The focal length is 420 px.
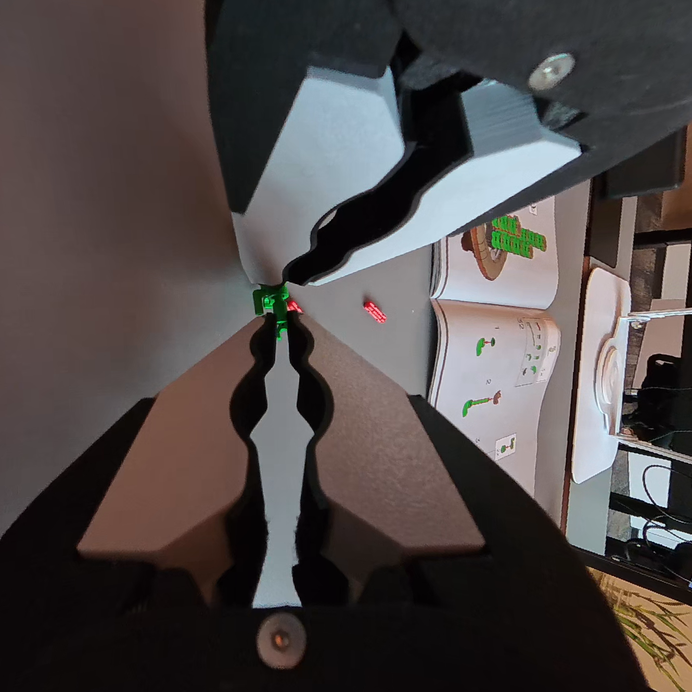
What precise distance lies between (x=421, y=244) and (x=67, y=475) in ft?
0.345

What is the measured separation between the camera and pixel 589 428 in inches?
19.39

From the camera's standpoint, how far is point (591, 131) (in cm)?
8.8

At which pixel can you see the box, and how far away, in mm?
[654, 650], 342 mm

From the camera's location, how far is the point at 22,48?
0.342 feet

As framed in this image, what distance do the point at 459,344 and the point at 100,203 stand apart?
8.38 inches

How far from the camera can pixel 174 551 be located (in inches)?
2.39

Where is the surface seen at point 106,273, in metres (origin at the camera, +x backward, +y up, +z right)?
(-0.124, 0.023, -0.077)

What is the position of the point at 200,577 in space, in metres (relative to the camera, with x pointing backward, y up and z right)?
(-0.067, -0.039, -0.025)

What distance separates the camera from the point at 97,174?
4.73 inches

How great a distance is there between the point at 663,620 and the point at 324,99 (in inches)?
17.29

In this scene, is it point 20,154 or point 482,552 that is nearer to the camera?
point 482,552

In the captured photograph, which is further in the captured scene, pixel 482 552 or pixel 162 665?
pixel 482 552

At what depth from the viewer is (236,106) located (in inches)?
2.57

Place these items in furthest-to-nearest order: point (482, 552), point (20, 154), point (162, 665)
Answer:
point (20, 154) → point (482, 552) → point (162, 665)

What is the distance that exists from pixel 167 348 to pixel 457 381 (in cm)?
19.4

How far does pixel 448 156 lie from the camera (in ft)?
0.296

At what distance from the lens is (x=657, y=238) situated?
1.736 m
